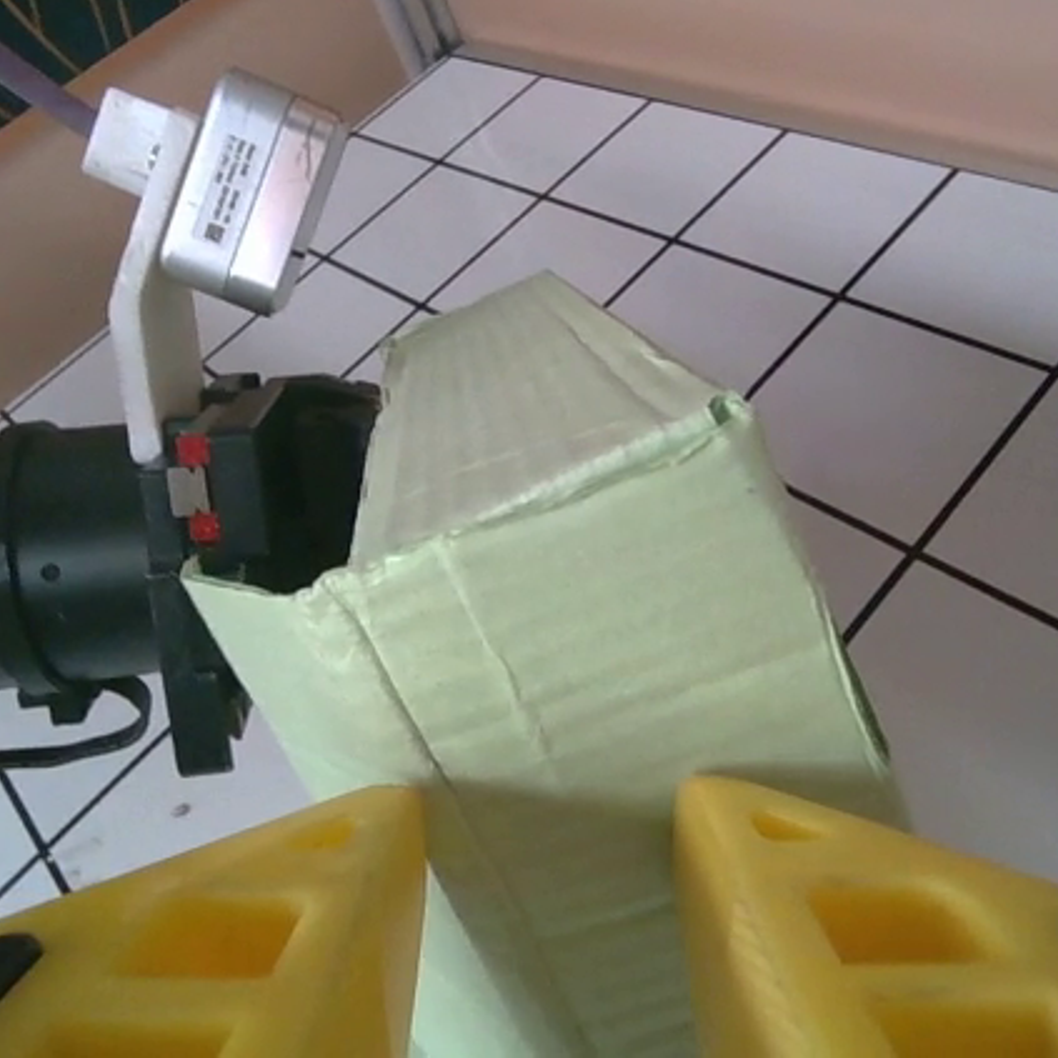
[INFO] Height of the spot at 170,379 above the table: 21 centimetres
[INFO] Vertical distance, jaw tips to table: 23 centimetres
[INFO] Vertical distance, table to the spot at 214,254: 23 centimetres
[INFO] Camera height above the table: 32 centimetres
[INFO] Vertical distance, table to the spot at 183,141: 24 centimetres
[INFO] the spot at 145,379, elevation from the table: 22 centimetres
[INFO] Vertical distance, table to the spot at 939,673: 0 centimetres
